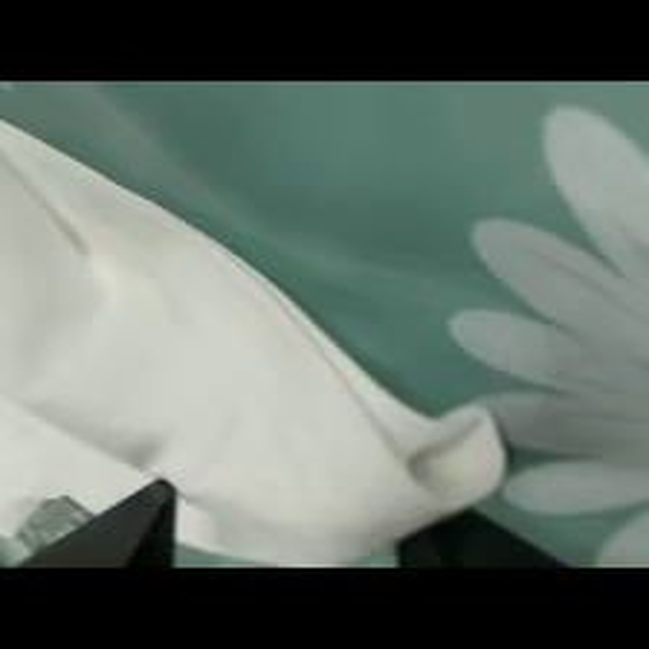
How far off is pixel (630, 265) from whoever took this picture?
12.6 cm
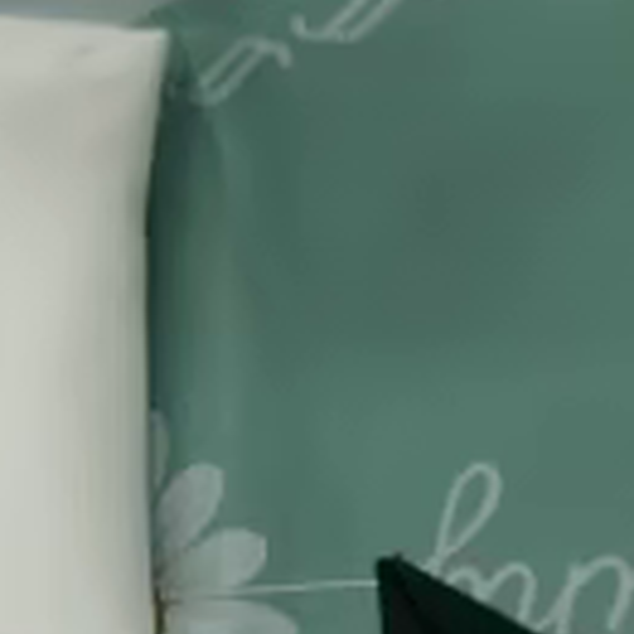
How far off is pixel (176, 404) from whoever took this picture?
27.9 cm
